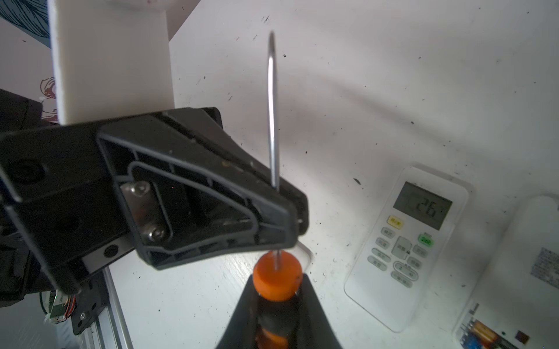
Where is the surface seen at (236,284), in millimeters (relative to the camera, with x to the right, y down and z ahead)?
(-52, 129, 241)

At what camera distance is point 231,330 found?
0.207ft

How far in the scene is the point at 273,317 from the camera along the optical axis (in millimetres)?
75

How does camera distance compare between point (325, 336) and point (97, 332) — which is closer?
point (325, 336)

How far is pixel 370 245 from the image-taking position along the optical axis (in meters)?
0.185

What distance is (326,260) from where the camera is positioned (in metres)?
0.209

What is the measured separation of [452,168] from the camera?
0.189 meters

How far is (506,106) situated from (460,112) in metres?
0.034

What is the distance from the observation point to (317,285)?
0.206 metres

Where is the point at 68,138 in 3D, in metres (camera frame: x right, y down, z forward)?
(-0.075, -0.011, 0.070)

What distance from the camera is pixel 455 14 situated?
8.96 inches

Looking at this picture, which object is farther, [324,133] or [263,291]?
[324,133]

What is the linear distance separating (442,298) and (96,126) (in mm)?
258

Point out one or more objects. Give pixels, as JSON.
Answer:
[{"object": "screwdriver", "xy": [273, 121]}]

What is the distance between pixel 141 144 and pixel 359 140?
216mm

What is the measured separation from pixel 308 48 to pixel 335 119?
125mm

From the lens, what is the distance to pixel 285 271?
82 millimetres

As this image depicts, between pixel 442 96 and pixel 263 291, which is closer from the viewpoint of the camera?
pixel 263 291
